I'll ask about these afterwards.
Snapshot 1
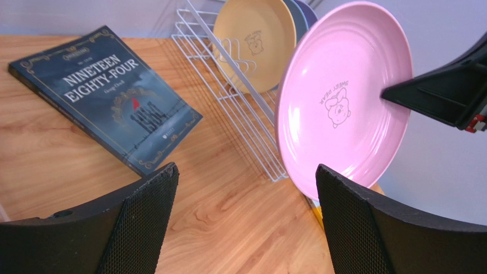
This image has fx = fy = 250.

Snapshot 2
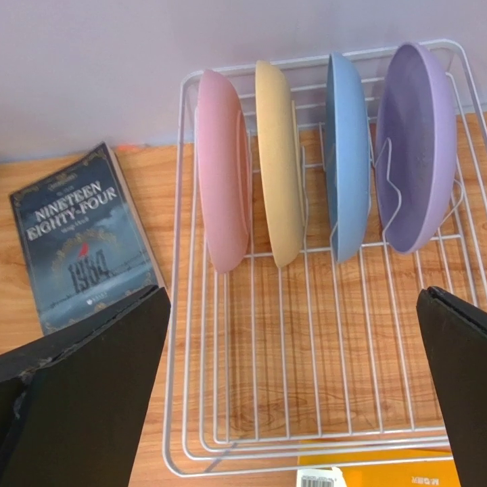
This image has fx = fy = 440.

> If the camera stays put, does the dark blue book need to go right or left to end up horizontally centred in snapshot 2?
right
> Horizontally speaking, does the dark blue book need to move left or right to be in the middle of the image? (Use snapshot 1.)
right
